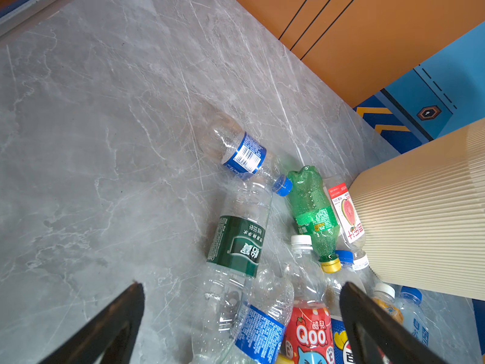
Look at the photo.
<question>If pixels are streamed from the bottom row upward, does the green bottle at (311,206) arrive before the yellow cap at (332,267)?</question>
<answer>no</answer>
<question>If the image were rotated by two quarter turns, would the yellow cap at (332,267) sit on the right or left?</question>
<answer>left</answer>
